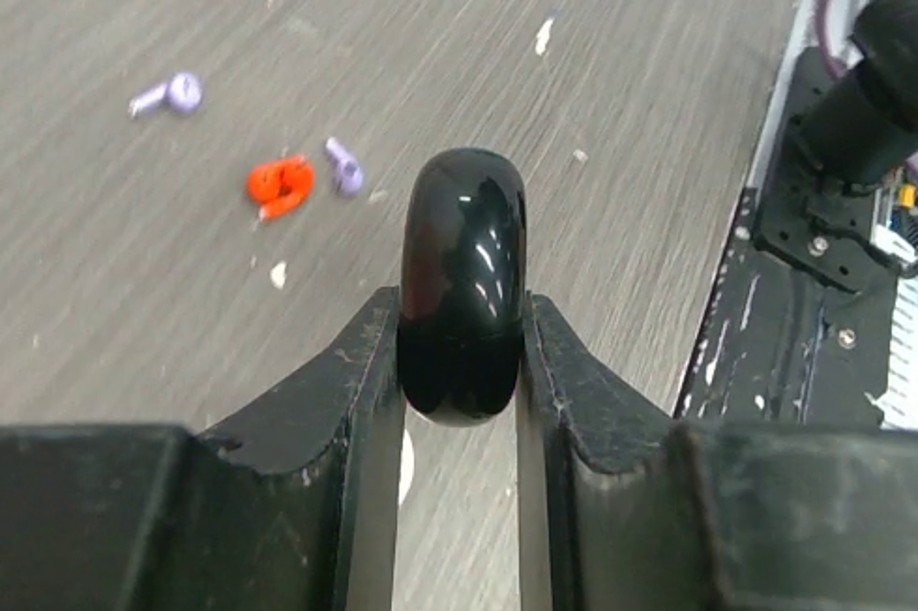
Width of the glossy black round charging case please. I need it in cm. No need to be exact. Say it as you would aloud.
Two centimetres
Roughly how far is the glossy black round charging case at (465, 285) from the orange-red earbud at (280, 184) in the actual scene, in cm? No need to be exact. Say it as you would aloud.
Twenty-four centimetres
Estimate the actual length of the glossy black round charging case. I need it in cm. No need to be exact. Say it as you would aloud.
Five centimetres
